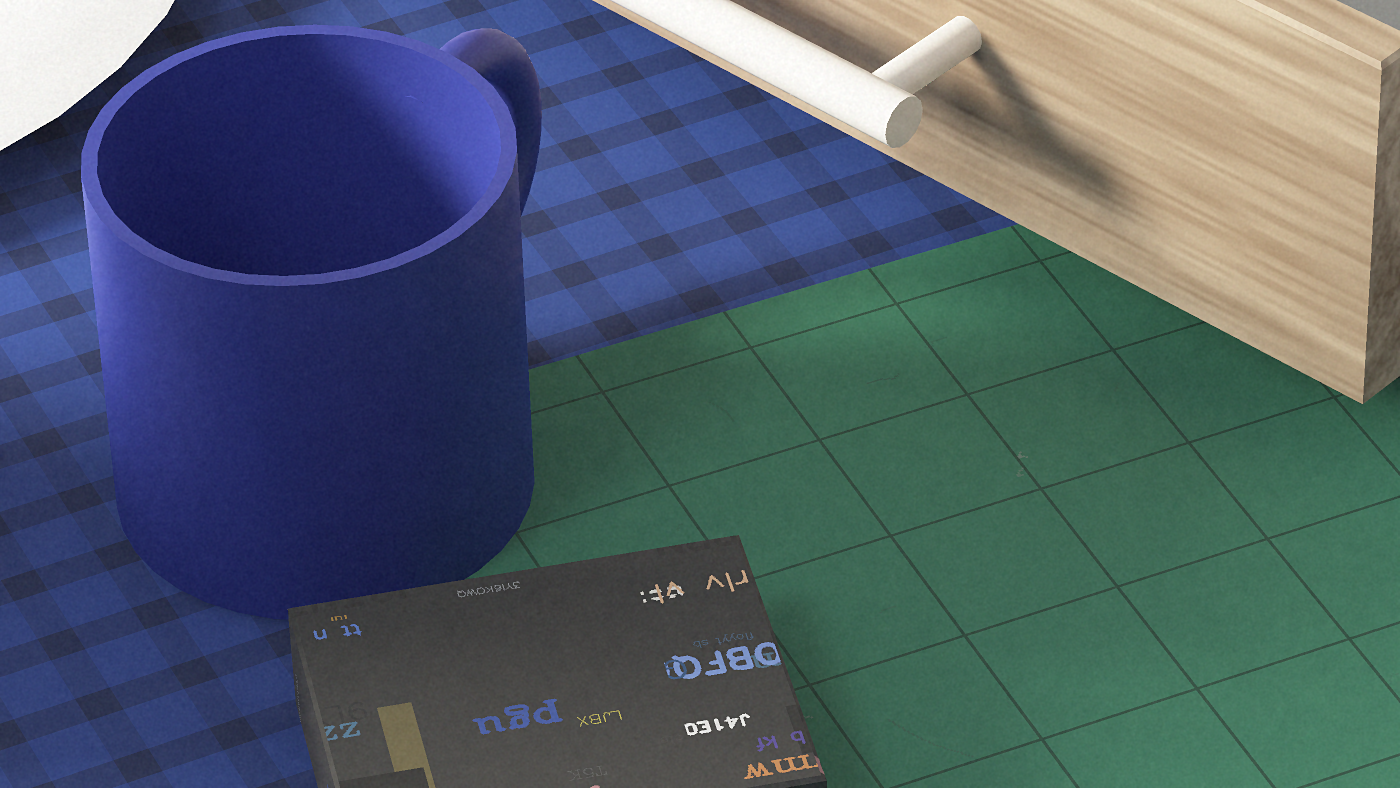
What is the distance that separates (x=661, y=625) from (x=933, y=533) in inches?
3.10

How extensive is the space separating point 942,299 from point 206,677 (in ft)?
0.589

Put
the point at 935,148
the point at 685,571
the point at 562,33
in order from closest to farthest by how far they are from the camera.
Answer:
the point at 685,571 < the point at 935,148 < the point at 562,33

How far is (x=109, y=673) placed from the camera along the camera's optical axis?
1.166m

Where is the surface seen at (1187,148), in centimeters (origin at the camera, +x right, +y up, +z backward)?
(9.4, 4.7, -118.7)

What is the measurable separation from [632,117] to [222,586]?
174mm

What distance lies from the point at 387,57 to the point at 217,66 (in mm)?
33

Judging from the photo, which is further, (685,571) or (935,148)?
(935,148)

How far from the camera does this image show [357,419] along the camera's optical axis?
1146 millimetres

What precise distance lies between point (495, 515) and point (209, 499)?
5.7cm

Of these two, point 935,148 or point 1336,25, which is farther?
point 935,148

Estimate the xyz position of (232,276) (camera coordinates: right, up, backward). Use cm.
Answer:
(-8.5, 2.1, -112.7)

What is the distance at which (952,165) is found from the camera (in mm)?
1240

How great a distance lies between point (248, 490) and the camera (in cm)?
115.7

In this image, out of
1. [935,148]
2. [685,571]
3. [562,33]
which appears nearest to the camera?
[685,571]

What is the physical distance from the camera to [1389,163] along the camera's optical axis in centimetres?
115.5

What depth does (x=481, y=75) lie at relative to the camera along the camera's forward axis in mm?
1199

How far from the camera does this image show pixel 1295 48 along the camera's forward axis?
45.32 inches

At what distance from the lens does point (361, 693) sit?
3.678ft

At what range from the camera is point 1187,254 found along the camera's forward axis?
1.202 m

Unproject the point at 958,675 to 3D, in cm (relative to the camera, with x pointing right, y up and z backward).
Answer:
(4.8, -5.3, -115.8)

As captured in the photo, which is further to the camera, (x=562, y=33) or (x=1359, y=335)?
(x=562, y=33)

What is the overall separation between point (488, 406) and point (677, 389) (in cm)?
7.1
